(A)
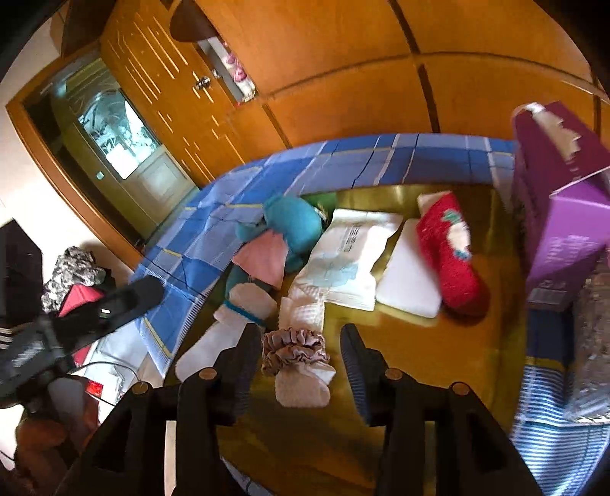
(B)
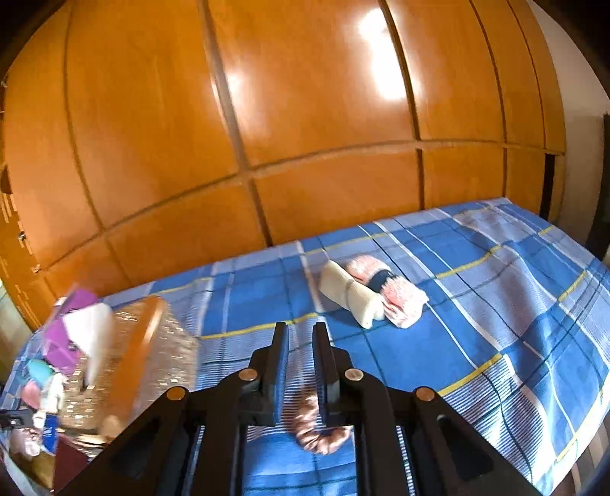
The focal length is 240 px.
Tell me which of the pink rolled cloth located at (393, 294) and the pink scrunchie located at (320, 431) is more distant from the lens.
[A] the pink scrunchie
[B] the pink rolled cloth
B
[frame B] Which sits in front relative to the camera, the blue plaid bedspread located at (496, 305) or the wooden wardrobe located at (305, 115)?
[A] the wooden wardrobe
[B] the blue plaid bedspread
B
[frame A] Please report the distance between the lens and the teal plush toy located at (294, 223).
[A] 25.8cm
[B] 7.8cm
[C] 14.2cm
A
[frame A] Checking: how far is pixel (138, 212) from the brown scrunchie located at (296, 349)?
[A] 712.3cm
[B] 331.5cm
B
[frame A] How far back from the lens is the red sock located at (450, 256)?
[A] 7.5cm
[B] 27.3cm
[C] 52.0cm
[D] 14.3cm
D
